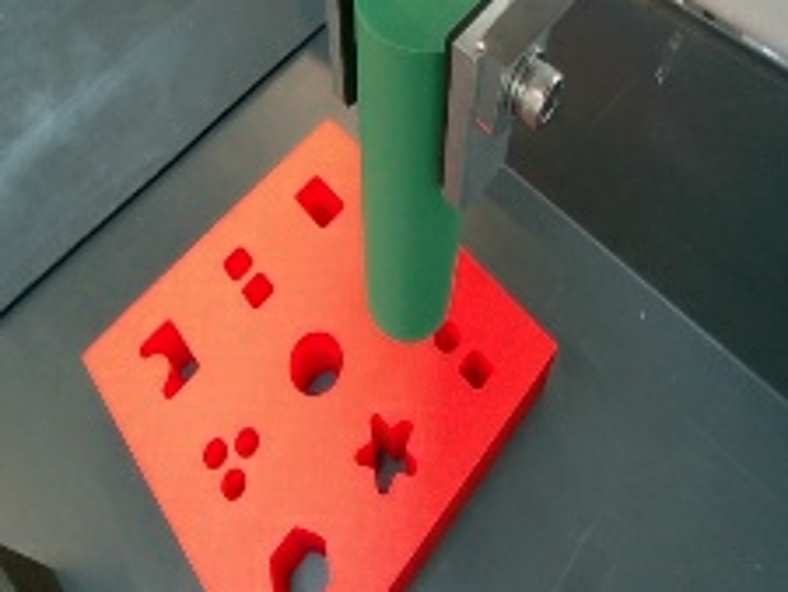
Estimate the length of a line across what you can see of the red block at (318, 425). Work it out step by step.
Physical size ≈ 23.3 cm
Opposite edges: (165, 272), (432, 539)
Size in pixels = √((432 − 165)² + (539 − 272)²) = 378 px
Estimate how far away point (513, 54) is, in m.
0.106
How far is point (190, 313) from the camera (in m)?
0.381
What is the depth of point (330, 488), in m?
0.323
